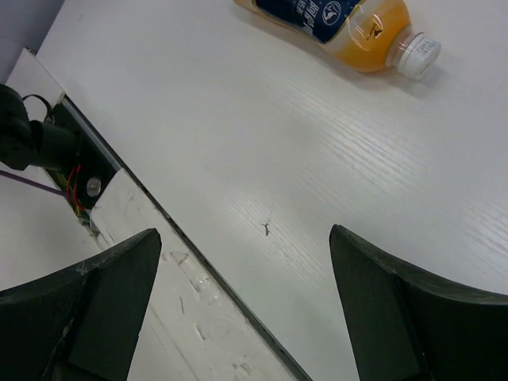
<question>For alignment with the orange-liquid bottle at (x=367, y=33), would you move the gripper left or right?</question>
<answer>From what I can see, right.</answer>
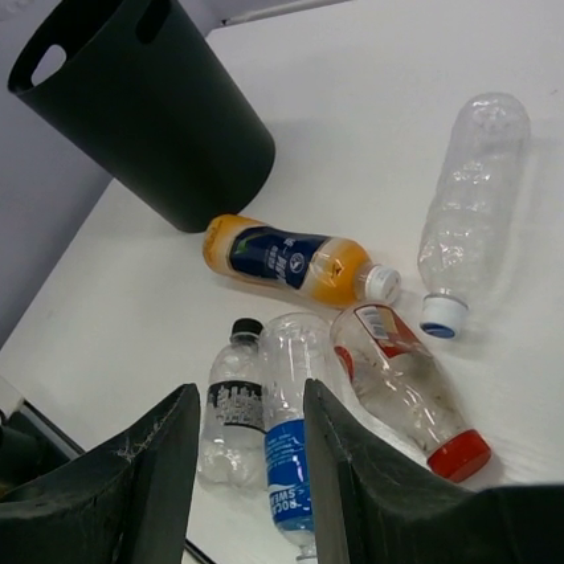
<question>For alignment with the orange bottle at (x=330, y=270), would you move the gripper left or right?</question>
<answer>From what I can see, right.</answer>
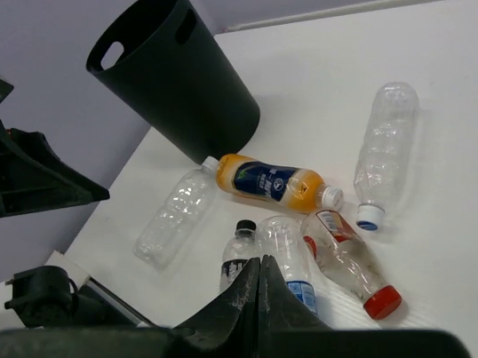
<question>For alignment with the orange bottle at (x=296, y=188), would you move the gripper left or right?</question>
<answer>From what I can see, right.</answer>
